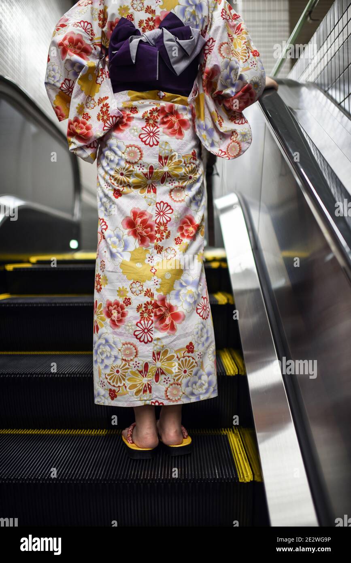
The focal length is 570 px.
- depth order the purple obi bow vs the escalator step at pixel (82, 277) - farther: escalator step
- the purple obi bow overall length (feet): 0.9
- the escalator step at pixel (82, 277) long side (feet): 3.4
